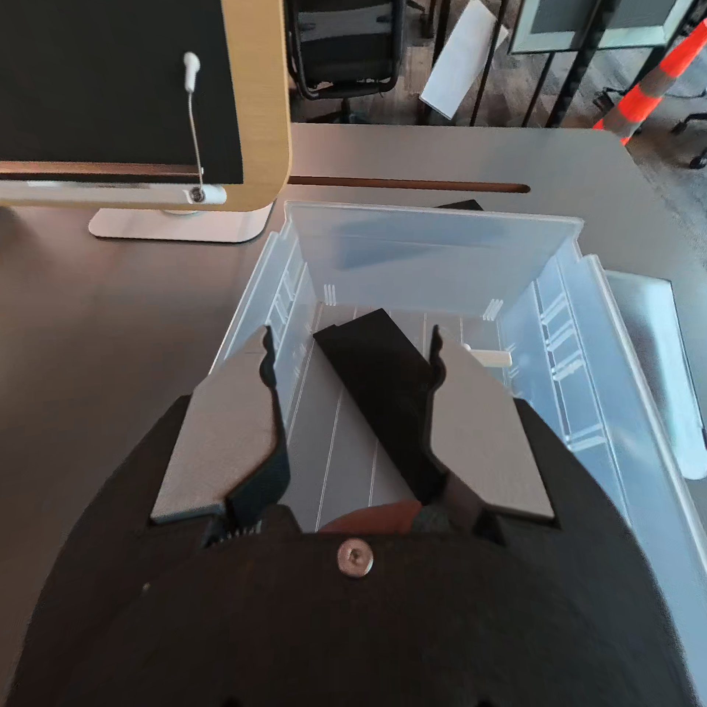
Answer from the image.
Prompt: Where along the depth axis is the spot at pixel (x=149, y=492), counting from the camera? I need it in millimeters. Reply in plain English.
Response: The estimated depth of the spot at pixel (x=149, y=492) from the camera is 63mm.

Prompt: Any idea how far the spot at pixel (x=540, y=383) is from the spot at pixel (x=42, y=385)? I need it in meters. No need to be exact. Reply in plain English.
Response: Measured in 3D, the distance from the spot at pixel (x=540, y=383) to the spot at pixel (x=42, y=385) is 0.42m.

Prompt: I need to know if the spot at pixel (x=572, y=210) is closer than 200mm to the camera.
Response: no

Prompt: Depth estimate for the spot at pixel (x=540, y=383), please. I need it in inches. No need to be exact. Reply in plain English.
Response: In camera coordinates, the spot at pixel (x=540, y=383) has a depth of 9in.

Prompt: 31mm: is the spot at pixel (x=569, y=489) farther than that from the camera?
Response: yes

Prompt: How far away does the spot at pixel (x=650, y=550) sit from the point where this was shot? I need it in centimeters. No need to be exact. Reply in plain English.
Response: The estimated depth of the spot at pixel (x=650, y=550) from the camera is 13cm.

